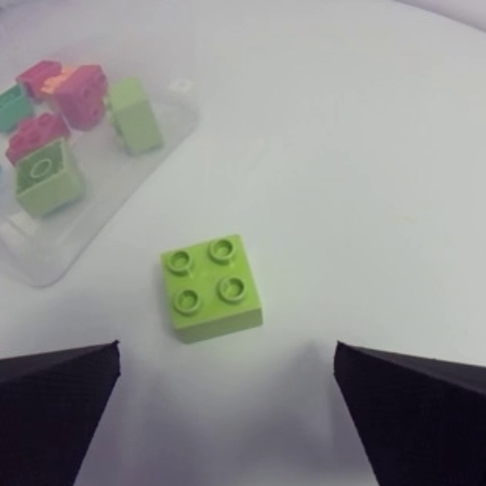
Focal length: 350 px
Operator: Does a 0.6 inches opening suffice to grasp the green brick seen at <211, 295> across its width? (yes/no)
Robot: no
Operator: Tell me the distance between the camera and the green brick seen at <211, 295>. Answer in inches. Round it. Tell me briefly.
Robot: Around 5 inches.
